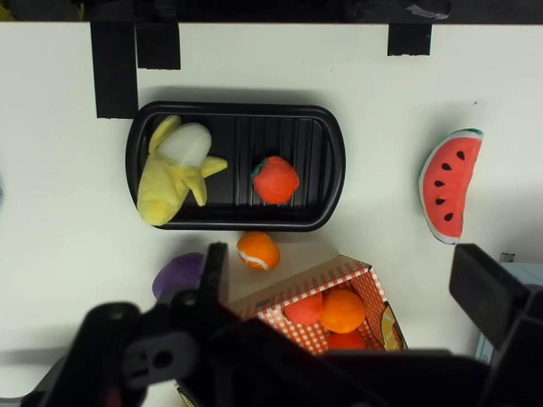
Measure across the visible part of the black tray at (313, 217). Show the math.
Actual size ≈ 15.4 cm
Edge pixels: (234, 230), (236, 103)
Size in pixels = √((236 - 234)² + (230 - 103)²) = 127 px
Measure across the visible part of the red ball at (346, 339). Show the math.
Actual size ≈ 4.6 cm
Edge pixels: (327, 341), (362, 339)
Size in pixels = √((362 - 327)² + (341 - 339)²) = 35 px
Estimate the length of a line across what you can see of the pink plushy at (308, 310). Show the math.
Actual size ≈ 4.6 cm
Edge pixels: (287, 317), (322, 306)
Size in pixels = √((322 - 287)² + (317 - 306)²) = 37 px
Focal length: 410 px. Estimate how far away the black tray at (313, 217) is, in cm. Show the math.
Distance = focal length · actual size / size in pixels = 410 · 15.4 / 127 = 49.7 cm
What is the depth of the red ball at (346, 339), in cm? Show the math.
Distance = focal length · actual size / size in pixels = 410 · 4.6 / 35 = 53.9 cm
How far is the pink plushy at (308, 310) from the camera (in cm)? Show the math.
Distance = focal length · actual size / size in pixels = 410 · 4.6 / 37 = 51.0 cm
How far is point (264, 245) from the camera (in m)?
0.497
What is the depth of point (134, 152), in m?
0.480
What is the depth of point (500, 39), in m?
0.479
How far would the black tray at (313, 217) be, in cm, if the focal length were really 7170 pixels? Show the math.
Distance = focal length · actual size / size in pixels = 7170 · 15.4 / 127 = 869.4 cm
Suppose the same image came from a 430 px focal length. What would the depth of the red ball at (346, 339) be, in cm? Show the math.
Distance = focal length · actual size / size in pixels = 430 · 4.6 / 35 = 56.5 cm
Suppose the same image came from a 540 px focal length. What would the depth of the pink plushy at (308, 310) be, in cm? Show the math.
Distance = focal length · actual size / size in pixels = 540 · 4.6 / 37 = 67.1 cm
